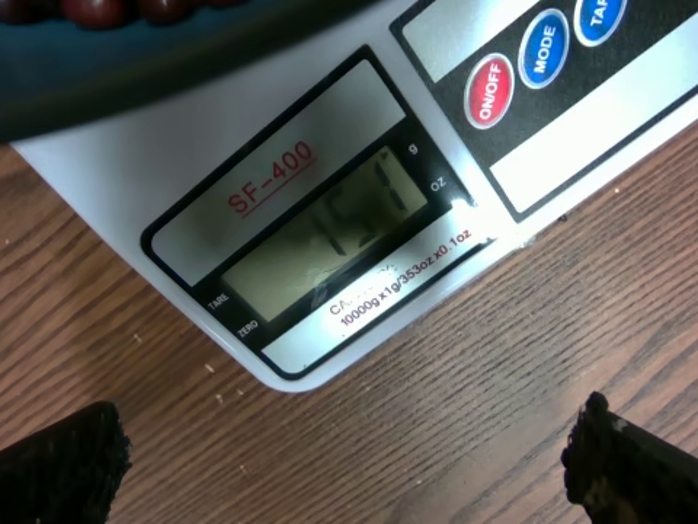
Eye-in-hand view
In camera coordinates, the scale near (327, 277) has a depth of 12 cm.
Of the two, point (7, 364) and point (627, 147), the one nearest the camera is point (627, 147).
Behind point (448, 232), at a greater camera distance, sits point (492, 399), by 3 cm.
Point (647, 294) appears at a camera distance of 14 cm.
